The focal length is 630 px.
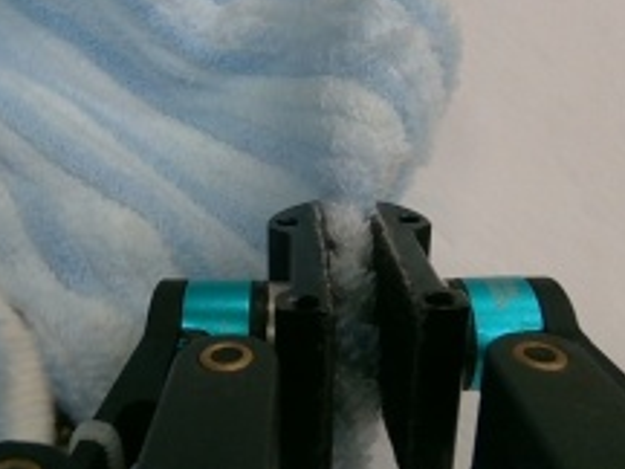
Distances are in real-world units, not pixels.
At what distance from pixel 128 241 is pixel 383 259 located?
4.6 centimetres

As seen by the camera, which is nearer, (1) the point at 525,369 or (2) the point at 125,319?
(1) the point at 525,369

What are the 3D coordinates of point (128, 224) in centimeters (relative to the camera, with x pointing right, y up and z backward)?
(-3.4, 0.2, -11.4)

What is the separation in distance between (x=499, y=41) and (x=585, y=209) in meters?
0.055

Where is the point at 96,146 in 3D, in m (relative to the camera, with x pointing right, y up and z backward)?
(-0.042, 0.017, -0.121)

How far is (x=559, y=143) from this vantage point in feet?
0.545

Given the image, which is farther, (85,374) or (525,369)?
(85,374)

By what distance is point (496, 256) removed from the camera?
0.147 metres

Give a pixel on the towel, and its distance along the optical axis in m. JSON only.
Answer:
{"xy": [99, 149], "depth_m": 0.121}

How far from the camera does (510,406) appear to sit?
0.212ft

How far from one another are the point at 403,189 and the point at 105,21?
78mm

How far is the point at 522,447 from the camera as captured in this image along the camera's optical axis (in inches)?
2.46

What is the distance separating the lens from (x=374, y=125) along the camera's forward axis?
0.396ft

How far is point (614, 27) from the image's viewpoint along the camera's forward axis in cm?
19.2

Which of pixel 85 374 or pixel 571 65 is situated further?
pixel 571 65

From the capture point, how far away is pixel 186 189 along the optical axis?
4.86 inches

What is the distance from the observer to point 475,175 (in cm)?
15.7

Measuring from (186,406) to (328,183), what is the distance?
2.64 inches
